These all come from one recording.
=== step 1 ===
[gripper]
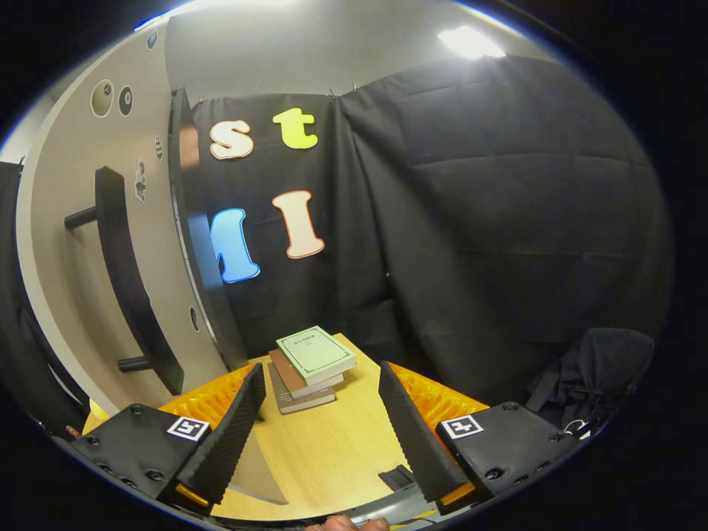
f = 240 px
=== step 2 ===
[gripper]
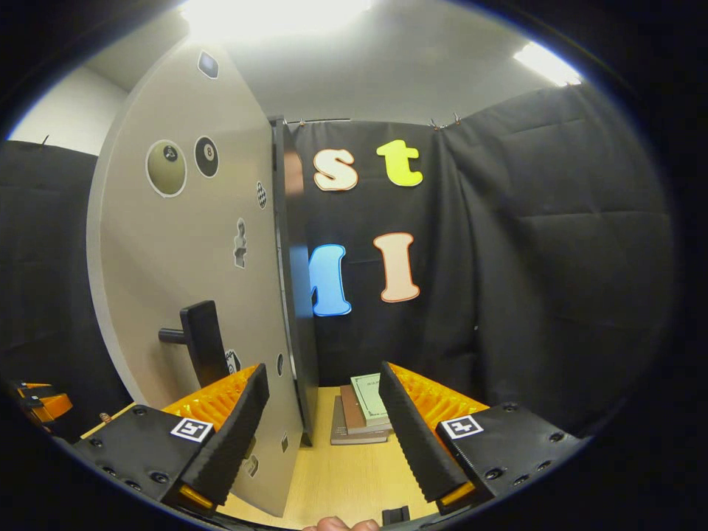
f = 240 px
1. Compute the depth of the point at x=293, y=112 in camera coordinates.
around 1010 mm
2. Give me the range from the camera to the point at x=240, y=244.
around 245 mm
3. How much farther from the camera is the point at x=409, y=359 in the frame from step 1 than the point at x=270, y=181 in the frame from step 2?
676 mm
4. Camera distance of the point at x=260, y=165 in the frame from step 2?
around 318 mm
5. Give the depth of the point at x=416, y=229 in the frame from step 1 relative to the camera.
around 884 mm
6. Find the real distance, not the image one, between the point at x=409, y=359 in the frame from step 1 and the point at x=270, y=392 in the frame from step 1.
around 685 mm
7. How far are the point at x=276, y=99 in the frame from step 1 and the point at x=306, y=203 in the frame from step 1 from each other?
around 646 mm
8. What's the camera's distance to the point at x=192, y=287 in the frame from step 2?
around 145 mm
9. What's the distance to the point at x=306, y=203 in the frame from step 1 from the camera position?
around 924 mm
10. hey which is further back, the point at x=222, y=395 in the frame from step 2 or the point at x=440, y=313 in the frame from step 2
the point at x=440, y=313 in the frame from step 2
